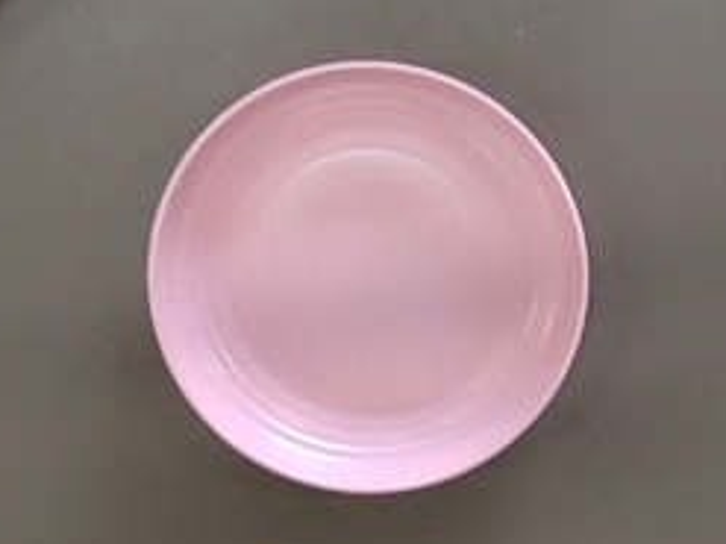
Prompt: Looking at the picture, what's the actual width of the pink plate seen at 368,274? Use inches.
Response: 7.8

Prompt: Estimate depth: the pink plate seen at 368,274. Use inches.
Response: 21.0

